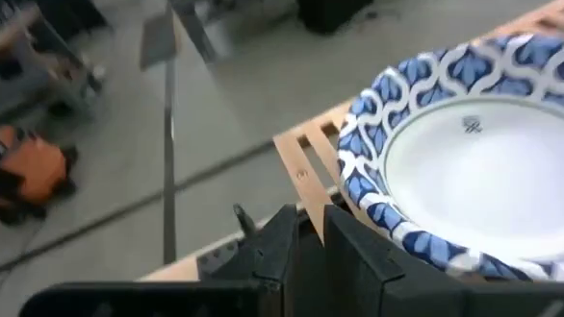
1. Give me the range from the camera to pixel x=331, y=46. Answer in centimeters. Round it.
215 centimeters
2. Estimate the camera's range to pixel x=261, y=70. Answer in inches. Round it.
87 inches
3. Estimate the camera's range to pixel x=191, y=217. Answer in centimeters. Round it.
154 centimeters
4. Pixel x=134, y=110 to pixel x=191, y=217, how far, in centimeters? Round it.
129 centimeters
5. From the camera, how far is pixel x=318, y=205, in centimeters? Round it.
23 centimeters
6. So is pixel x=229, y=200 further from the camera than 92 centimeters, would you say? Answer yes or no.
yes
